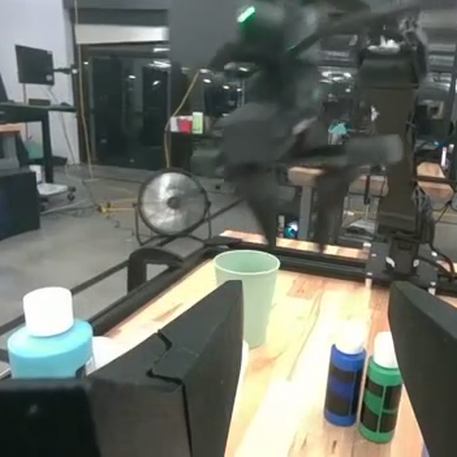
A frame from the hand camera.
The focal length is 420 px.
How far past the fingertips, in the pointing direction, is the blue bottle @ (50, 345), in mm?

124

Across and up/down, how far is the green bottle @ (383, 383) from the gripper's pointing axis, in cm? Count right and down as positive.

7.2, 20.1

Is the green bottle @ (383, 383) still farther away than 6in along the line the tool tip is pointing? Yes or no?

Yes.

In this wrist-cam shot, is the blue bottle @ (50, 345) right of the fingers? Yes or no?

No.

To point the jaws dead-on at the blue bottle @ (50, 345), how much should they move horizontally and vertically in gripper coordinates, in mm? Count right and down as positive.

-160, 104

